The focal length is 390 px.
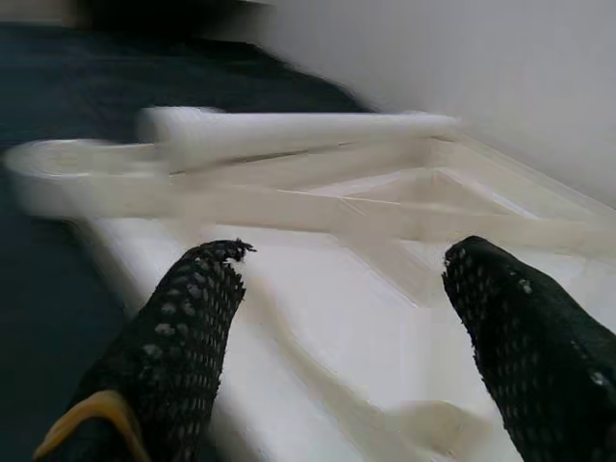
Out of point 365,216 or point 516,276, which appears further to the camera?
point 365,216

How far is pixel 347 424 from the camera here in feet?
0.58

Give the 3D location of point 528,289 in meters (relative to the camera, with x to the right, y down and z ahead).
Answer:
(0.040, 0.012, 0.070)

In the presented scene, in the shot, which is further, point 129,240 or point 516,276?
point 129,240

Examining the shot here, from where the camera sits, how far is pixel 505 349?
7.1cm

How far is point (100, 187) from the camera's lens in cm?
24.8

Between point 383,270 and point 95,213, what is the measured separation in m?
0.21

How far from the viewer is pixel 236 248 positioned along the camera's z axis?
0.09m

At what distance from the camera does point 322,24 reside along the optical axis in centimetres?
82.8

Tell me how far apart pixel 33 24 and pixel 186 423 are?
967 millimetres

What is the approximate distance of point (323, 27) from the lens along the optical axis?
828 mm

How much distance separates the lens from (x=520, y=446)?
6.8cm

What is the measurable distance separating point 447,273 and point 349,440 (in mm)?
113

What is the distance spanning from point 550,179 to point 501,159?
0.07 meters

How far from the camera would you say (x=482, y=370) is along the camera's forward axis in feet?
0.26

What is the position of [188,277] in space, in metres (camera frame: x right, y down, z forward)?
(-0.023, 0.010, 0.075)

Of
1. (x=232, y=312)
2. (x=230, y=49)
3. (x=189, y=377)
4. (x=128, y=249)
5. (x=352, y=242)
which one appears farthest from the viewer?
(x=230, y=49)

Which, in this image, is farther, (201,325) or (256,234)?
(256,234)

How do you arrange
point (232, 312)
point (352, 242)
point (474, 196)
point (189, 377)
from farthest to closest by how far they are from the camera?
point (474, 196) → point (352, 242) → point (232, 312) → point (189, 377)

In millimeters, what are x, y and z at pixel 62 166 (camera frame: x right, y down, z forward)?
(-159, -38, 252)

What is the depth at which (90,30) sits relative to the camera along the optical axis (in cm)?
81.0

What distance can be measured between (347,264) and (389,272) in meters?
0.03
